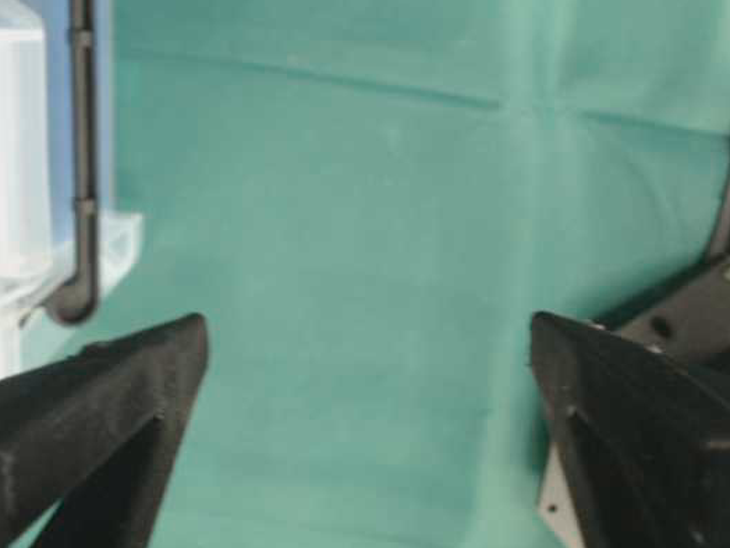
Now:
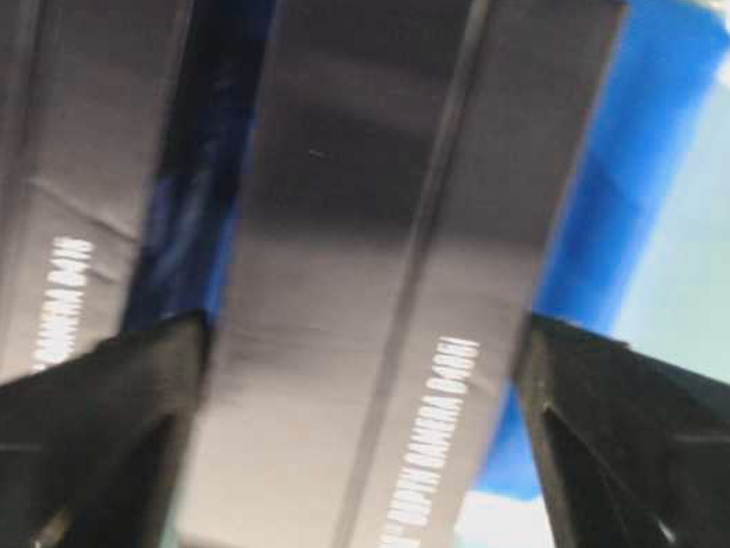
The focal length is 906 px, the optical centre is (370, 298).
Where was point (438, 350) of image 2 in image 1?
out of view
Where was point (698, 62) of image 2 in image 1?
out of view
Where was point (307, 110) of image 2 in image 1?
out of view
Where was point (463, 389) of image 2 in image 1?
out of view
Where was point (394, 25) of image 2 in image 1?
out of view
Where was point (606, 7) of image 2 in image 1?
out of view
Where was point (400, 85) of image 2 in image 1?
out of view
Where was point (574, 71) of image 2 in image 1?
out of view
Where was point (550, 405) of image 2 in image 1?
on the gripper
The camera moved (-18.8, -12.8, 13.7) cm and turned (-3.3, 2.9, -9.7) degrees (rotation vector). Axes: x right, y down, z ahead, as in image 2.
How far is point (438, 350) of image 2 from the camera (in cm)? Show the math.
In image 1: out of view, so can't triangulate
Depth by eye ≈ 14.6 cm
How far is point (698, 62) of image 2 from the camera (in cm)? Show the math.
In image 1: out of view, so can't triangulate
Depth by eye ≈ 20.7 cm
